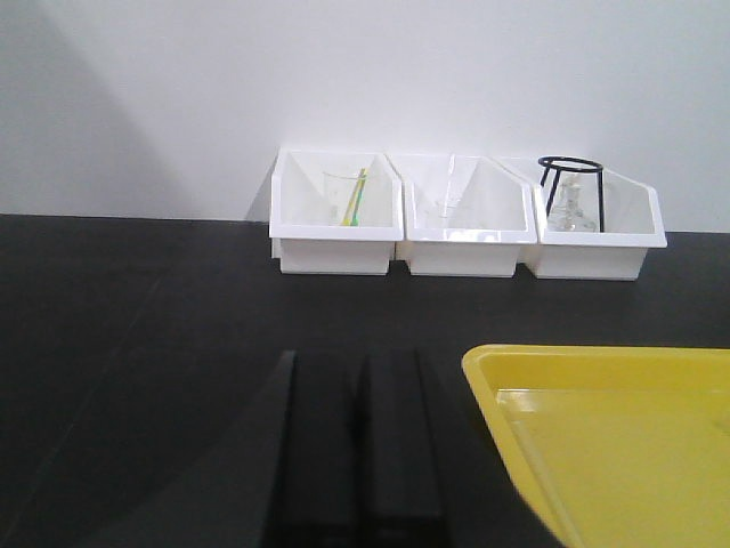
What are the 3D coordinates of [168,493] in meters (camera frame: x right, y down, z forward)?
(-0.023, 0.030, 0.070)

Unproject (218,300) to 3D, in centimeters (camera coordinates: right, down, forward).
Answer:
(-14.5, 5.2, 60.9)

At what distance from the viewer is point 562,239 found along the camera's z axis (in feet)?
2.224

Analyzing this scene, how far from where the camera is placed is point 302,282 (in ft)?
2.181

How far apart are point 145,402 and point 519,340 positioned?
1.144 ft

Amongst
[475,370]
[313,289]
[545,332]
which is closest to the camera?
[475,370]

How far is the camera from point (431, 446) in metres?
0.084

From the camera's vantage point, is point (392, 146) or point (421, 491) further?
point (392, 146)

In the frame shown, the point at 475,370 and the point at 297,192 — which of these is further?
the point at 297,192

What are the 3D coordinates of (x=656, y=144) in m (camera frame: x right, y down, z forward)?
(0.475, -0.170, 0.889)

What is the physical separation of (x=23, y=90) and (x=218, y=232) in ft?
1.078

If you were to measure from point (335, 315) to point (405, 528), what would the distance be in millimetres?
522

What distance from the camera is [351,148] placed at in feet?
2.807

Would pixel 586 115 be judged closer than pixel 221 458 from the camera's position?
No

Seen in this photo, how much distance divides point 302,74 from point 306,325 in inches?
16.19

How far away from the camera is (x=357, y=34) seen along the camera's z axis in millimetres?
796

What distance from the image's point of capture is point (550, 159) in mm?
787

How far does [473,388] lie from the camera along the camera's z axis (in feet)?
1.387

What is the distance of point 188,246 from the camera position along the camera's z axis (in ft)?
2.495

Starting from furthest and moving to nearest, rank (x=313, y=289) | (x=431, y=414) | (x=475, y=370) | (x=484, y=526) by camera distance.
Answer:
(x=313, y=289) → (x=475, y=370) → (x=431, y=414) → (x=484, y=526)

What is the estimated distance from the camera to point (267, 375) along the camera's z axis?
0.482m

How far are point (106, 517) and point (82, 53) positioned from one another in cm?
65.7
